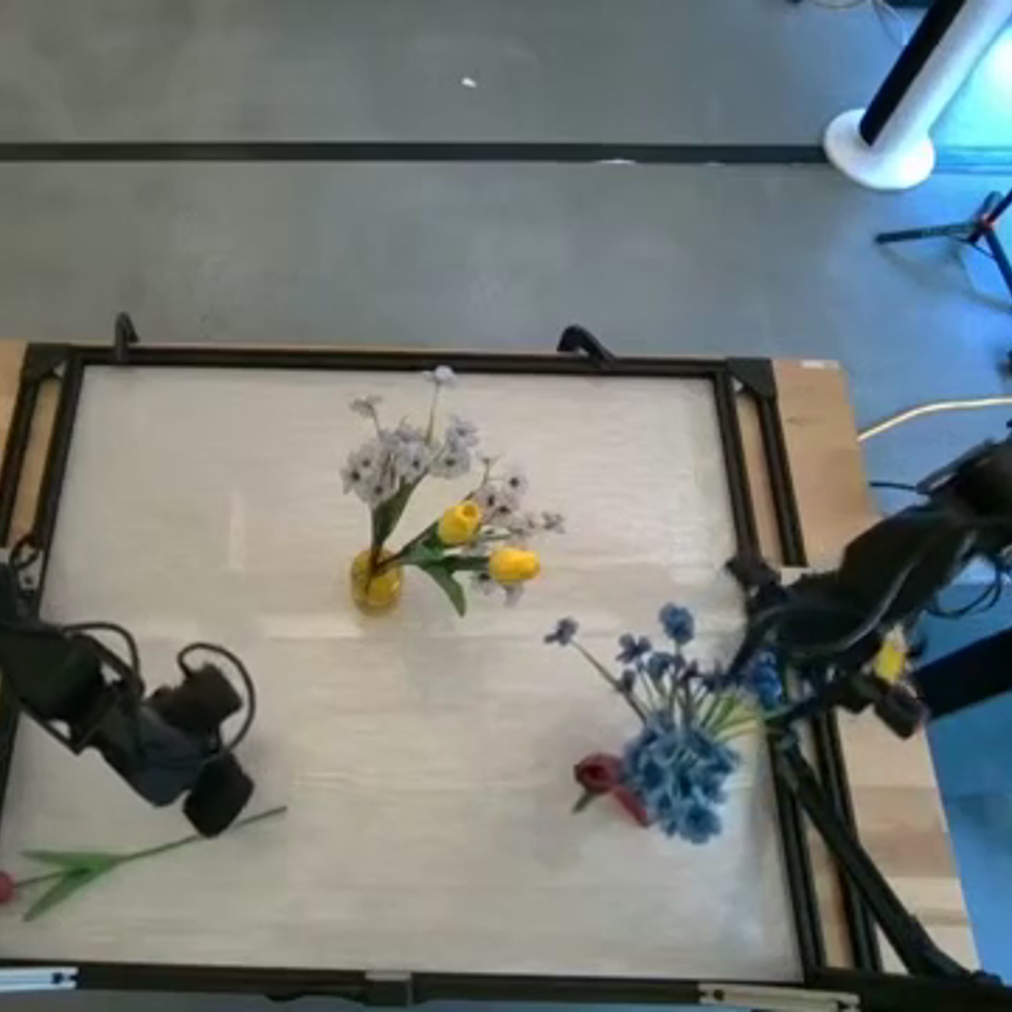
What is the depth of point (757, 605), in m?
0.72
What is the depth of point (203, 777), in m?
0.82
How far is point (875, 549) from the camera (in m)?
0.60
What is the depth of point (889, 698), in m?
0.66
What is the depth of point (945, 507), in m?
0.62
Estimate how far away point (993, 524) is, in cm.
62.1
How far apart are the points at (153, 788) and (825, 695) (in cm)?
53.4
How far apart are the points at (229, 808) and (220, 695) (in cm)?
10.1
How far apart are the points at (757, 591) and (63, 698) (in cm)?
56.9
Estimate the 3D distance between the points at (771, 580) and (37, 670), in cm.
59.5
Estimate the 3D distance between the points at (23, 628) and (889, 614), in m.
0.67
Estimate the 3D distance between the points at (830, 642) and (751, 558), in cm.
10.9
